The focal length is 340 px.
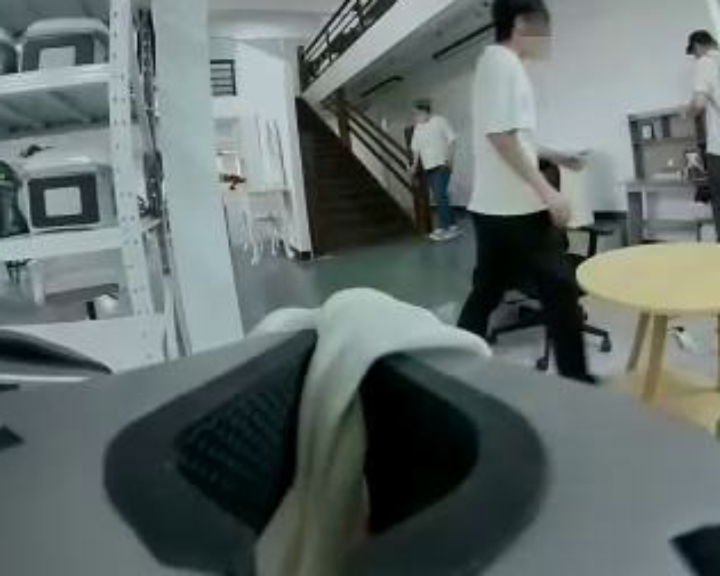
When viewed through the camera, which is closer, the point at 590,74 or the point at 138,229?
the point at 138,229

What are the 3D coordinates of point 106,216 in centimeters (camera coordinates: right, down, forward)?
(-72.6, -16.1, 84.7)

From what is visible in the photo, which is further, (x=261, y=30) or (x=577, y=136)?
(x=261, y=30)

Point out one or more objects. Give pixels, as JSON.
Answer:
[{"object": "cream cloth", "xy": [321, 430]}]

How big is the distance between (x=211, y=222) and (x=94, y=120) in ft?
2.124

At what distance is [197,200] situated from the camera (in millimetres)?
1221

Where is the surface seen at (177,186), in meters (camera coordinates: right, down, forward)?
(-0.698, -0.351, 1.179)

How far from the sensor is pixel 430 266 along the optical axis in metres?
2.842

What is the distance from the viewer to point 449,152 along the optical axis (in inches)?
140.87

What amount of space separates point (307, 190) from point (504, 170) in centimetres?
259.4

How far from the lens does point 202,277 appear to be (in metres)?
1.307

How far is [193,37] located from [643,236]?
3929 millimetres

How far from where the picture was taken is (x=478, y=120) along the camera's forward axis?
46.09 inches

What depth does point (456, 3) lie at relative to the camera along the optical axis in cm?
254.6

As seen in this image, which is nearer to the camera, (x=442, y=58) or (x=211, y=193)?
(x=211, y=193)

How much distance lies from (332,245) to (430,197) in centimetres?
130.5

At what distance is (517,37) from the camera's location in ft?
3.392

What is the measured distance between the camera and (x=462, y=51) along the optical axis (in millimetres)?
3625
